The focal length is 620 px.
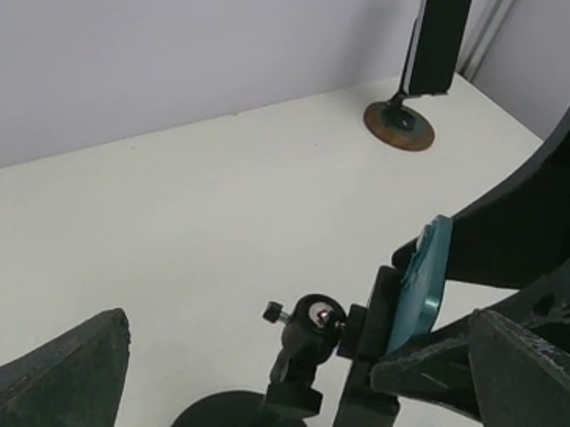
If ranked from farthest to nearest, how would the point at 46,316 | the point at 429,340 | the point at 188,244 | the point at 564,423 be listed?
the point at 188,244 → the point at 46,316 → the point at 429,340 → the point at 564,423

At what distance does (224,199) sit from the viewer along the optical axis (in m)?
0.603

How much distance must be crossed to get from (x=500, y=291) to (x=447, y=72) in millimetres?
271

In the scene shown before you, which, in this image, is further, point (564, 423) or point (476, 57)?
point (476, 57)

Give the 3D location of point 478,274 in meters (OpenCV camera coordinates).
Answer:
(0.093, 0.029, 0.290)

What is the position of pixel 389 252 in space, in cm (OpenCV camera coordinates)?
(10.4, 3.9, 60.8)

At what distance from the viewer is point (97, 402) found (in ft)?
0.417

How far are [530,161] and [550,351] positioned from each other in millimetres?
173

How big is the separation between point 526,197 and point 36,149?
17.85 inches

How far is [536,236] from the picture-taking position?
272 mm

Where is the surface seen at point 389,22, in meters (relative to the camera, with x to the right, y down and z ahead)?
(0.131, -0.238, 0.782)

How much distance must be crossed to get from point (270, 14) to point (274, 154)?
0.143 meters

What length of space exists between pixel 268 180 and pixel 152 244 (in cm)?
15.4

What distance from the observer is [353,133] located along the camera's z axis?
29.17 inches

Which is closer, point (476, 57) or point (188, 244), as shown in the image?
point (188, 244)

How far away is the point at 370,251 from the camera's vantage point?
60.4 centimetres

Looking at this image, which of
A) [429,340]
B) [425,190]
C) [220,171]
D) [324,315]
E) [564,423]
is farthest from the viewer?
[425,190]

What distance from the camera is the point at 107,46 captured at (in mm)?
548

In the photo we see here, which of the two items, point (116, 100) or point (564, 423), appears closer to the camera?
point (564, 423)

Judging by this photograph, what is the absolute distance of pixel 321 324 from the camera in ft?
0.958

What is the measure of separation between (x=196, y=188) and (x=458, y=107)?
0.431 meters

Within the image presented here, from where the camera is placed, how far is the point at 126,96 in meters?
0.597

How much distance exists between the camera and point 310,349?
29.4 cm
